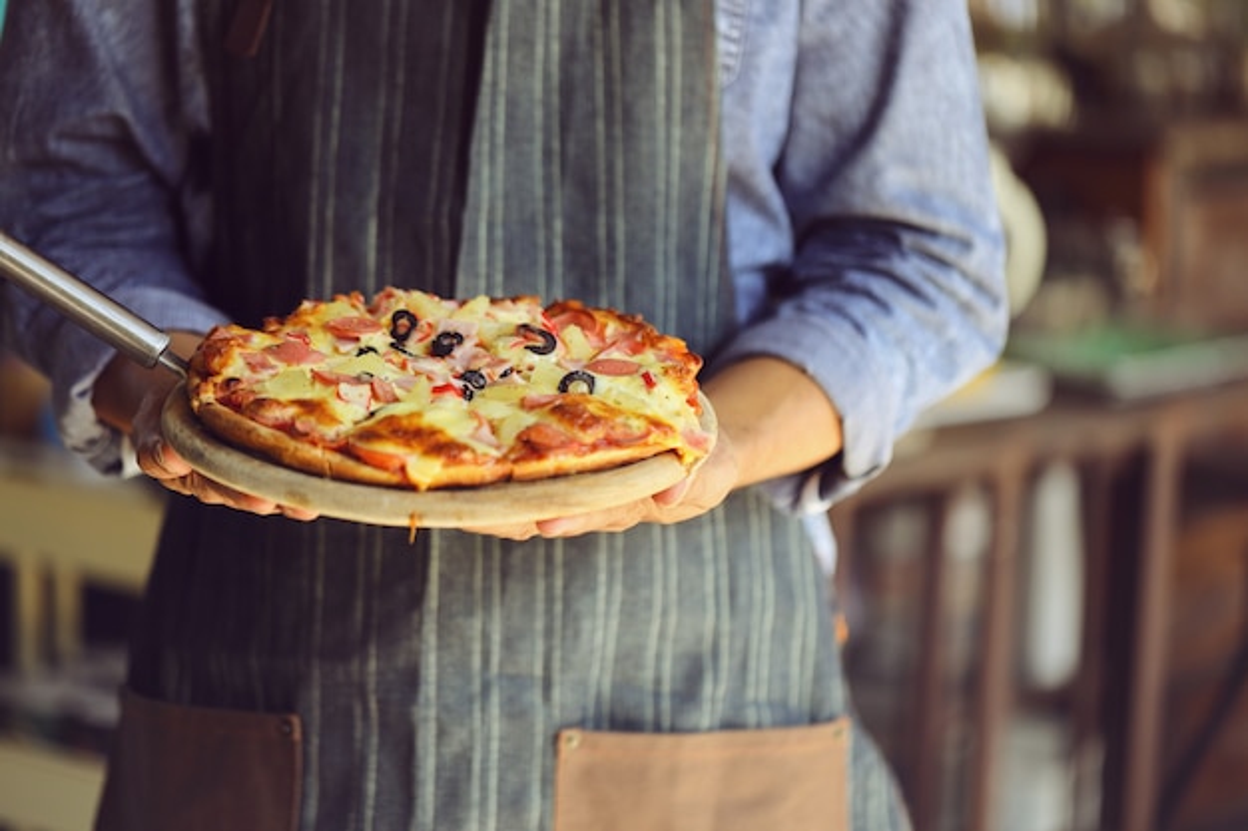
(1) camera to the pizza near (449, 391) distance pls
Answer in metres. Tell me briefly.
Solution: It's 1.34 metres away.
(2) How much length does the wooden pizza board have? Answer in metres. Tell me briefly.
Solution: Somewhere around 0.24 metres.
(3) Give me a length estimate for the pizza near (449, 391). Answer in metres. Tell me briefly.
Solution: Best guess, 0.25 metres.
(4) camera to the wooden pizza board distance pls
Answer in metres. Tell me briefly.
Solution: That's 1.22 metres.
